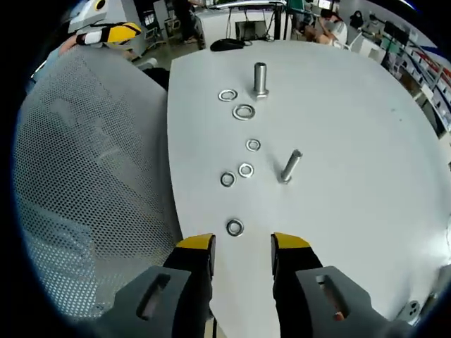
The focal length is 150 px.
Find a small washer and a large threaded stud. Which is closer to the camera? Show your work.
Small washer: at (235, 227), depth: about 15.9 cm
Large threaded stud: at (261, 79), depth: about 20.4 cm
Depths: 15.9 < 20.4
Answer: small washer
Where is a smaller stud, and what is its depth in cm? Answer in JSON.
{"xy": [289, 167], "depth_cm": 14.2}
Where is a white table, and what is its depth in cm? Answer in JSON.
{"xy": [351, 127], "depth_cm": 20.4}
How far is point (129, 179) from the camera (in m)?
0.169
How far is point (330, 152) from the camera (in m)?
0.187
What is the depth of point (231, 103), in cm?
24.1
